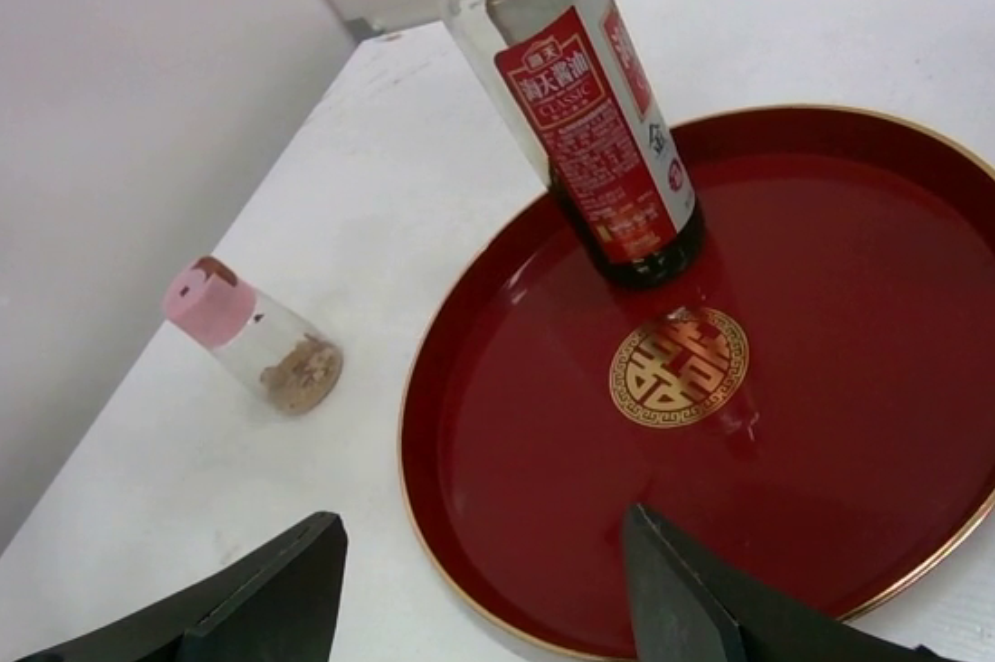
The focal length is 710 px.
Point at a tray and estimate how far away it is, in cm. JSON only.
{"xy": [825, 402], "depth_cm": 30.1}
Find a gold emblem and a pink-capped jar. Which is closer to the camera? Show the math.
Gold emblem: pixel (677, 369), depth: about 34.8 cm
Pink-capped jar: pixel (283, 360), depth: about 46.2 cm
Depths: 34.8 < 46.2
Closer to the camera: gold emblem
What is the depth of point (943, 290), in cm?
29.9
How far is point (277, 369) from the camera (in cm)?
46.4
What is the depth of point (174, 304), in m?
0.426
